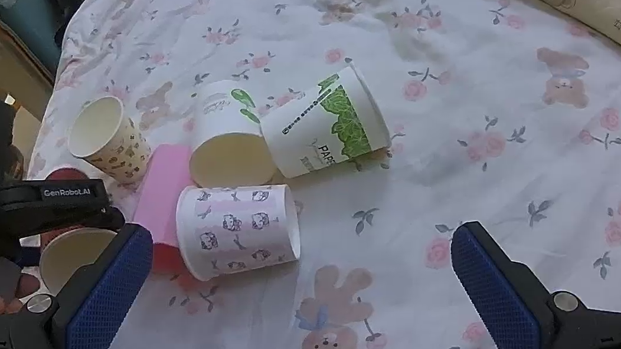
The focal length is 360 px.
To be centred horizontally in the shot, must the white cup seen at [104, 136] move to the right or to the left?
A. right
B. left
A
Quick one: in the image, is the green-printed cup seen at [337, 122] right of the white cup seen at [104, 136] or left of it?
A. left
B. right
B
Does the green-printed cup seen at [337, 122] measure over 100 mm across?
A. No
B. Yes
A
